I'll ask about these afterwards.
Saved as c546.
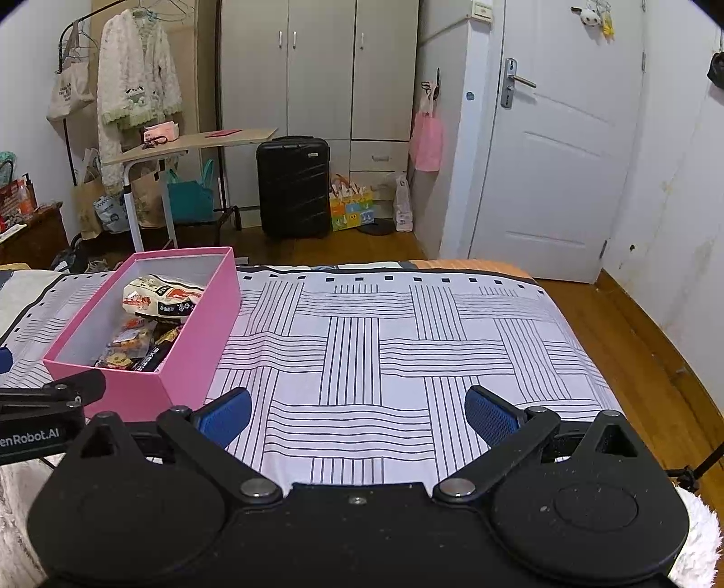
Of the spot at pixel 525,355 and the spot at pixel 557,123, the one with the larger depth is the spot at pixel 557,123.
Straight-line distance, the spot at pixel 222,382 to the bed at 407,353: 24.4 cm.
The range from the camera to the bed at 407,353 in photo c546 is 44.7 cm.
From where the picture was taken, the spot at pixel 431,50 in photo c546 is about 123.2 cm away.
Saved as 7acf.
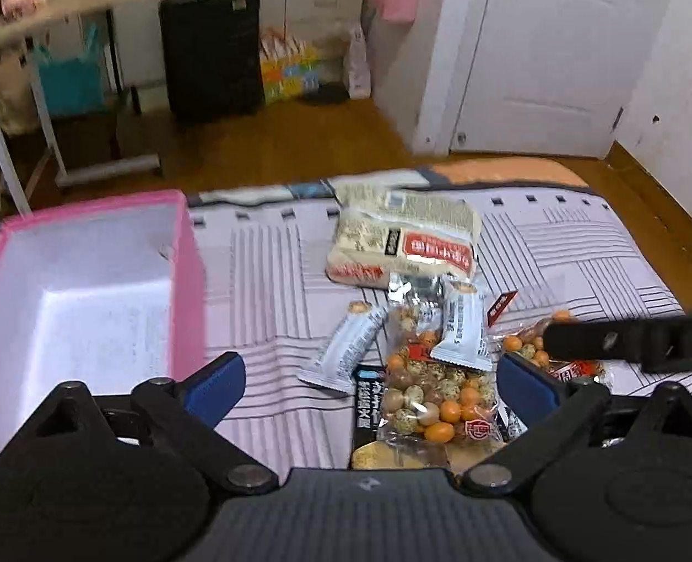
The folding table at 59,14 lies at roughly 51.3 cm from the camera.
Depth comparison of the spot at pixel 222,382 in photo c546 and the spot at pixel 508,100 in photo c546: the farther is the spot at pixel 508,100 in photo c546.
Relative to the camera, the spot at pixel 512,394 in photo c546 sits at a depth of 38.8 cm.
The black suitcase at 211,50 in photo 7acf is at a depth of 117.1 cm.
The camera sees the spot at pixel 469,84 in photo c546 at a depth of 97.8 cm.
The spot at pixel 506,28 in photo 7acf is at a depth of 100.8 cm.
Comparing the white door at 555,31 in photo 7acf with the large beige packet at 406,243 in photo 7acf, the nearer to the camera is the large beige packet.
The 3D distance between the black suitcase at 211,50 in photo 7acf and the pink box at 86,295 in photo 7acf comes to 113.9 cm.
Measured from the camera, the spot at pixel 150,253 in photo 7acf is 35.7 cm away.
